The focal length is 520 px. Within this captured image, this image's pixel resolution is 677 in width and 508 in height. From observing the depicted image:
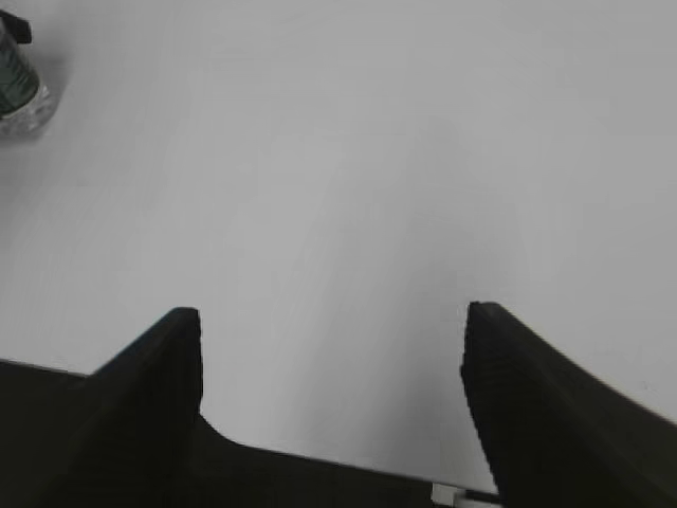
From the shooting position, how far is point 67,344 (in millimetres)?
367

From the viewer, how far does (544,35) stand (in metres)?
0.525

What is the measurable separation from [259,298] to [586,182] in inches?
11.48

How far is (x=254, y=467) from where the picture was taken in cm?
34.2

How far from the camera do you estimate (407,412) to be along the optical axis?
356 mm

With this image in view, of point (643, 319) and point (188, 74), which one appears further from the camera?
point (188, 74)

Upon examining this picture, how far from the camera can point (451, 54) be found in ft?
1.665

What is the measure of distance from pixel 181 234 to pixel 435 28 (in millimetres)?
323

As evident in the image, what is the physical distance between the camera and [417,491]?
13.49 inches

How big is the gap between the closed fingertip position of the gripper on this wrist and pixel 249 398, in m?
0.257

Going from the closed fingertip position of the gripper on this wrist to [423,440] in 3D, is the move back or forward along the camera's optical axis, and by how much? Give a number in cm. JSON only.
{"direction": "forward", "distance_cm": 22.7}

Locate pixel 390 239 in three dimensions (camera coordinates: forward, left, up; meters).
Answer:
(0.414, -0.040, -0.004)

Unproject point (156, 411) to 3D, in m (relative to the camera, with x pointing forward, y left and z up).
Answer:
(0.092, 0.033, -0.031)

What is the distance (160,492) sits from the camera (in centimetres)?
9.5

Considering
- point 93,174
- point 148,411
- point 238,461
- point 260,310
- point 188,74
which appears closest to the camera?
point 148,411

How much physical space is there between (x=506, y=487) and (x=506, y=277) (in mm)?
318

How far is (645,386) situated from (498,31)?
1.157 feet

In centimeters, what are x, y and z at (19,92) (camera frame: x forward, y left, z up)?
(40.0, 24.5, 10.9)

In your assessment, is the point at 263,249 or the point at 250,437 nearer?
the point at 250,437

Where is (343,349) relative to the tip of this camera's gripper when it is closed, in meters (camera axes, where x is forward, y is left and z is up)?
(0.252, -0.003, -0.057)

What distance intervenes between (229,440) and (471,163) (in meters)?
0.292

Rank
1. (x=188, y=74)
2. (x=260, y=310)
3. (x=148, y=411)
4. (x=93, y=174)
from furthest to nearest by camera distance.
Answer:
(x=188, y=74) → (x=93, y=174) → (x=260, y=310) → (x=148, y=411)

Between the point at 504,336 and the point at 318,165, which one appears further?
the point at 318,165

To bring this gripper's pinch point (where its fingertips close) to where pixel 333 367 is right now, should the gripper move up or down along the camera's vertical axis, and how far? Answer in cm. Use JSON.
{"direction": "down", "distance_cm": 6.8}

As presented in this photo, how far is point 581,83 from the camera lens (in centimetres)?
49.7

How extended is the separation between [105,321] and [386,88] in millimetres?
311

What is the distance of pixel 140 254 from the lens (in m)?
0.400
